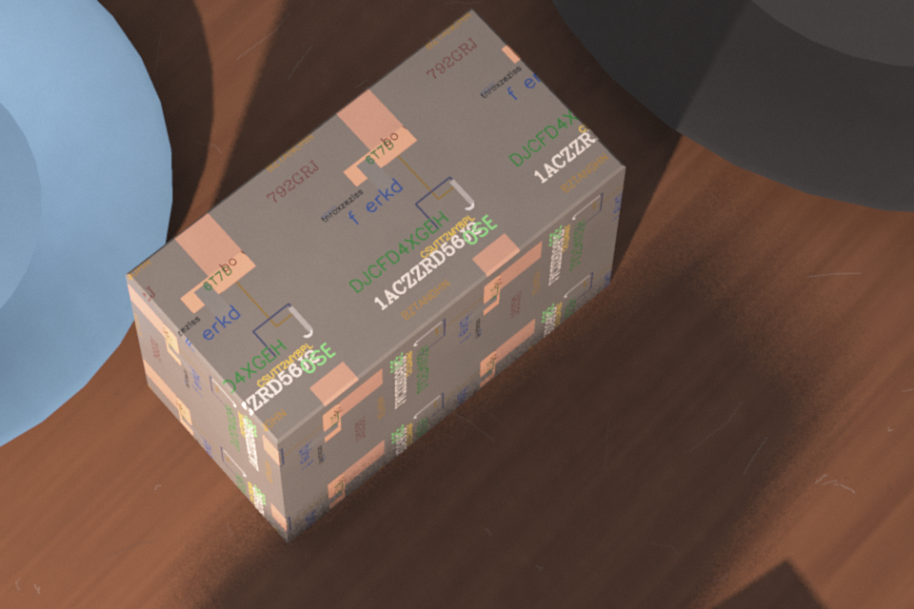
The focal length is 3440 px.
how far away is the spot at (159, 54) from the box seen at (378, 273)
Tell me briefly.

Straight-line distance, the box seen at (378, 273) to the spot at (159, 54): 14.9 cm.

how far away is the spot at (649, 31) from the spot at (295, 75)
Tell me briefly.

Straight-line distance, the spot at (295, 75) to the spot at (649, 31): 10.5 cm.

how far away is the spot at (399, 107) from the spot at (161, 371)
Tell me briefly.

Straight-line distance, the spot at (161, 371) to the spot at (399, 107): 10.1 cm.

